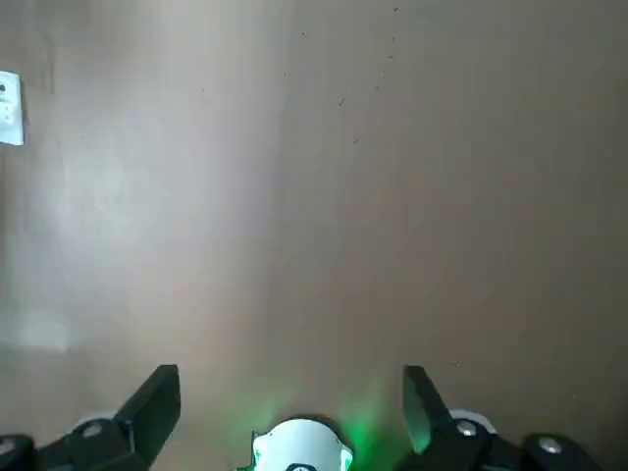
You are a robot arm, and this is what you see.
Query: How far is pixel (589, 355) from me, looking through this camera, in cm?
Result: 63.4
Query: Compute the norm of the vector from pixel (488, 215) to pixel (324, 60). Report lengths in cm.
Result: 32.5
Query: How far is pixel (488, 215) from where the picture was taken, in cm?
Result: 56.5
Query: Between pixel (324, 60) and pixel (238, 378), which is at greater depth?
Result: pixel (238, 378)
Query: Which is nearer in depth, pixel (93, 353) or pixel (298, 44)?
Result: pixel (298, 44)
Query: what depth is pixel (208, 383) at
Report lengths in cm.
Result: 68.5
